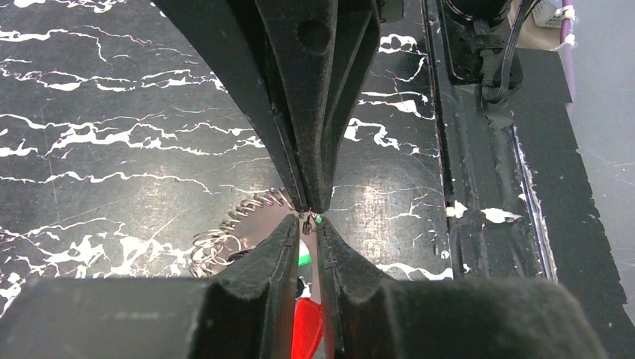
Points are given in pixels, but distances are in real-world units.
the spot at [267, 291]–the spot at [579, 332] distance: 5 cm
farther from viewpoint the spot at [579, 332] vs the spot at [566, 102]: The spot at [566, 102]
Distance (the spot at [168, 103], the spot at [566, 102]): 37 cm
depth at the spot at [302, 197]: 13 cm
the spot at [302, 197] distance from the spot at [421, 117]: 20 cm
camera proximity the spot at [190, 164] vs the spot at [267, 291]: The spot at [267, 291]
